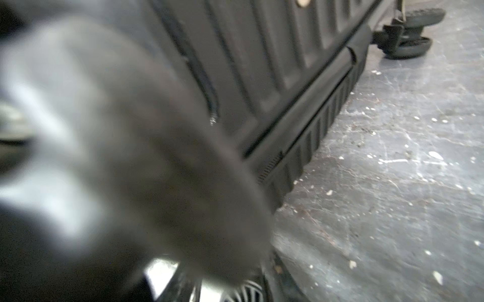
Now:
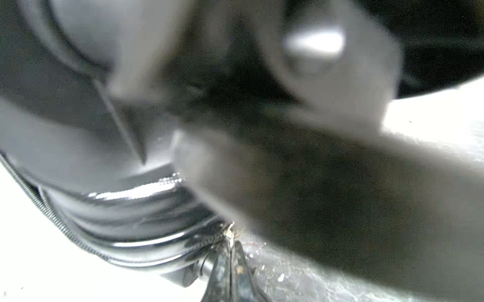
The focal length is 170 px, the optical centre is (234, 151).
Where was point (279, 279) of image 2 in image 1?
[328, 194]
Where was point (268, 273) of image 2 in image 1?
[318, 190]
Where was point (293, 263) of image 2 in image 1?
[342, 181]
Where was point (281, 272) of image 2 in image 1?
[330, 189]
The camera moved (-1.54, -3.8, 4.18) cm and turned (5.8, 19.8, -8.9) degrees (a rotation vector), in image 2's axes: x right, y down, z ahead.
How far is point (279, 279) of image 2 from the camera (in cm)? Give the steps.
Match in image 1: (328, 194)
Lens distortion: small, but non-square pixels can throw off triangulation
Depth by eye ≈ 15.5 cm
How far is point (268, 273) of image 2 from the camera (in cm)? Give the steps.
Match in image 1: (318, 190)
Lens distortion: small, but non-square pixels can throw off triangulation
Depth by eye ≈ 15.9 cm
